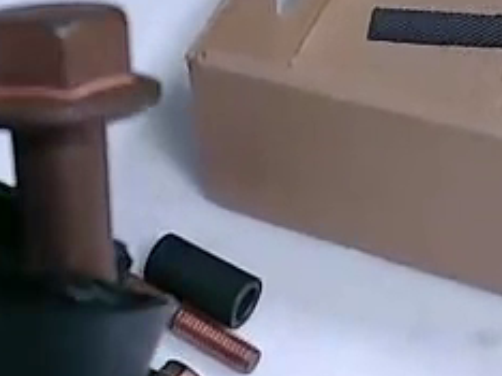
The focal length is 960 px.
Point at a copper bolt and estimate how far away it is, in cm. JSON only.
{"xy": [58, 65], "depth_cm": 9.6}
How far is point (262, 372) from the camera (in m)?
0.298
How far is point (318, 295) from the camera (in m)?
0.311
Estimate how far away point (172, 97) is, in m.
0.375
